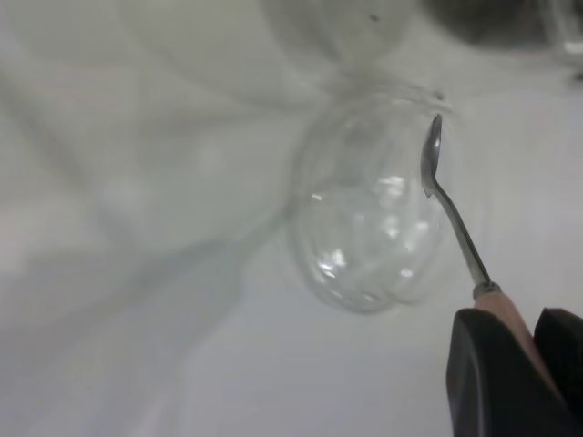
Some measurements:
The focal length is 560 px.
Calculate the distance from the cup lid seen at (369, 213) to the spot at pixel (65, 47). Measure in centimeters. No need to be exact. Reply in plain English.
A straight line from the cup lid seen at (369, 213) to the spot at pixel (65, 47) would be 13 centimeters long.
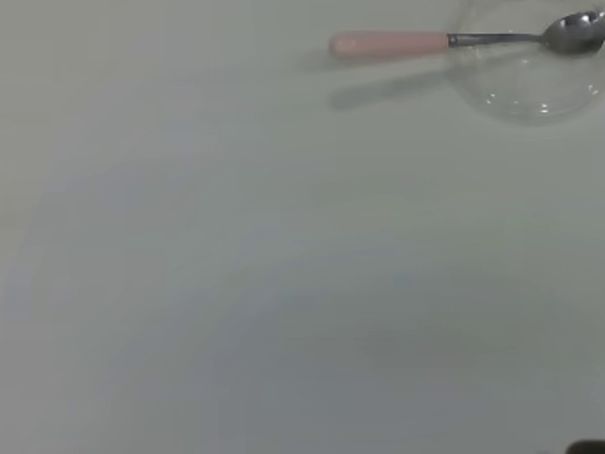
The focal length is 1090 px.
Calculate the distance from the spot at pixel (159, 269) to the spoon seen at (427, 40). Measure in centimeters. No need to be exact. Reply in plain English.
A straight line from the spot at pixel (159, 269) to the spoon seen at (427, 40) would be 18 centimeters long.
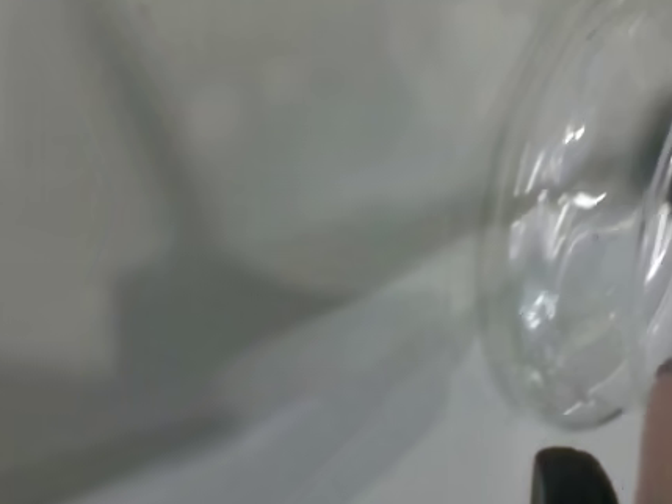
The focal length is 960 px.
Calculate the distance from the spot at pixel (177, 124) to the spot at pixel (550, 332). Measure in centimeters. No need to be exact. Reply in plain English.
A straight line from the spot at pixel (177, 124) to the spot at pixel (550, 332) would be 10 centimeters long.
